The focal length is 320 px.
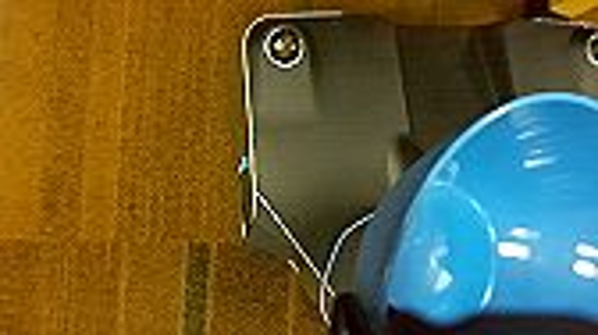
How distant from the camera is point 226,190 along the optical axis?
2.322ft

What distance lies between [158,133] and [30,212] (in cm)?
29.0

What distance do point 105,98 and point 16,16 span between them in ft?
0.747

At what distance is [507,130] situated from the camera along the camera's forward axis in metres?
0.143

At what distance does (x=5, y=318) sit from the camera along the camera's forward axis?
63.4 cm

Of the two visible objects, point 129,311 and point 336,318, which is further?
point 129,311

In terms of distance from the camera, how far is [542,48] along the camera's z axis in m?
0.530

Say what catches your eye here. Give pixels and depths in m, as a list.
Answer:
- bright blue bowl (500,222): 0.176 m

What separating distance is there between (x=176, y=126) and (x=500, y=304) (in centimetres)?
65.6

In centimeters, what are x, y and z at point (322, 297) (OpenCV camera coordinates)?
(2.8, 15.4, 38.3)

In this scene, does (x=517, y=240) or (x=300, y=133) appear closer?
(x=517, y=240)

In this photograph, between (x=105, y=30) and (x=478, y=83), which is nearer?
(x=478, y=83)

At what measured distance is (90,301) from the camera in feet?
2.172

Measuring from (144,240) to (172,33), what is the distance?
17.46 inches

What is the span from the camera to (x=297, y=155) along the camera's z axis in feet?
1.392

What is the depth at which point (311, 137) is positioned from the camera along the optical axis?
0.431 metres

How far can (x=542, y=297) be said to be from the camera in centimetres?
16.7

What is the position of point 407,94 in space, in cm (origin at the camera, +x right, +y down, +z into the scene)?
(17.0, -11.5, 50.3)
